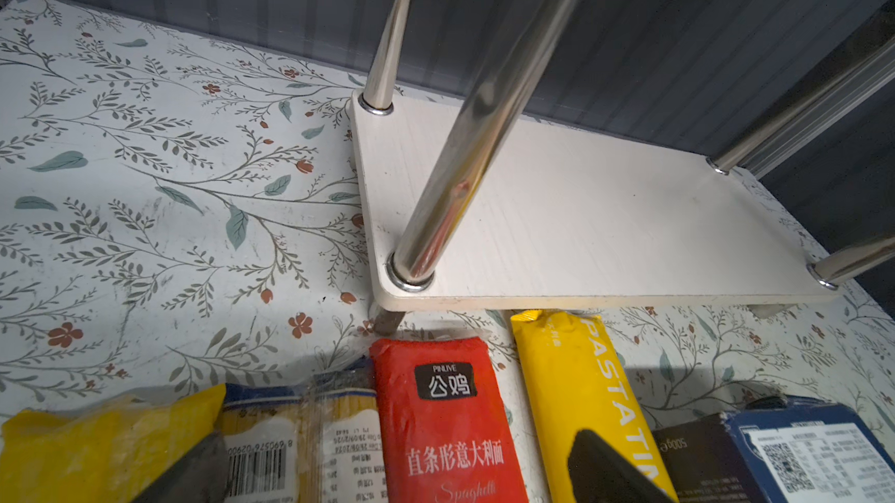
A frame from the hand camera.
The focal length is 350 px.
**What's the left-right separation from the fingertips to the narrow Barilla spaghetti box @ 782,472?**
21.4 centimeters right

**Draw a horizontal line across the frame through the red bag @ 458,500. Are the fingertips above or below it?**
above

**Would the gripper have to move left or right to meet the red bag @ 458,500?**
right

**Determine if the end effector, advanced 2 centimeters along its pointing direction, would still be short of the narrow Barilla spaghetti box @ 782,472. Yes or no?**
yes

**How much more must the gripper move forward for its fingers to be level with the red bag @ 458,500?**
approx. 4.4 centimeters

